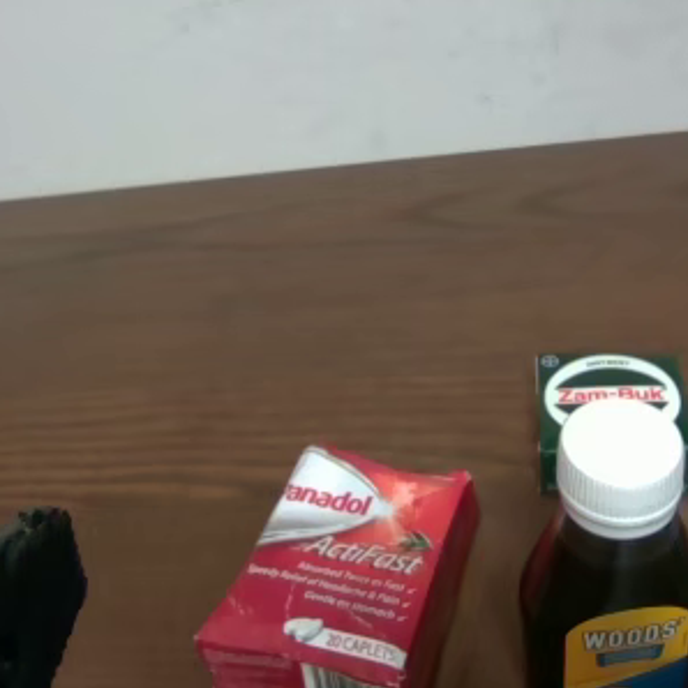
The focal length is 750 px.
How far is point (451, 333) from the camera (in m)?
0.41
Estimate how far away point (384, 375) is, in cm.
39.1
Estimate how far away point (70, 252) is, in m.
0.56
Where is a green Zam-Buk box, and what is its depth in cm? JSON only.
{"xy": [578, 379], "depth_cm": 32.8}
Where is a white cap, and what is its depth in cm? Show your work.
Location: (619, 469)
Opposite edges: (621, 400), (621, 539)
Apparent span = 539 - 400 = 139 px
Physical span: about 3.4 cm
Distance = focal length * physical span / apparent span = 750 * 3.4 / 139 = 18.3 cm
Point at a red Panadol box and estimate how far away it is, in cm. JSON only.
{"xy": [331, 619], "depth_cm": 23.4}
